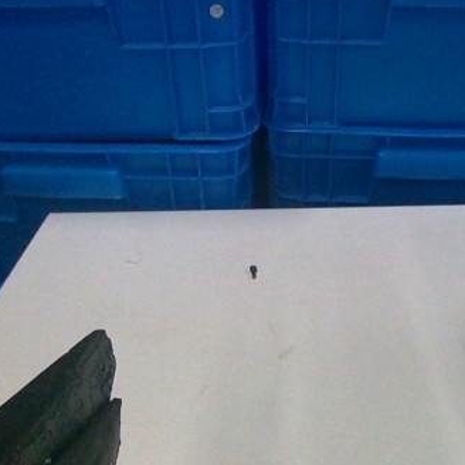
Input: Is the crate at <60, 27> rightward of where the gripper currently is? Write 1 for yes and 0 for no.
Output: 0
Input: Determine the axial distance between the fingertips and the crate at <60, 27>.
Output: 14.7 inches
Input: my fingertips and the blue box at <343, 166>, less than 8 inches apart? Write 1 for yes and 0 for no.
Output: 0
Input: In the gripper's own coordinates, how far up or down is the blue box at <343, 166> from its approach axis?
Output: down: 6.7 inches
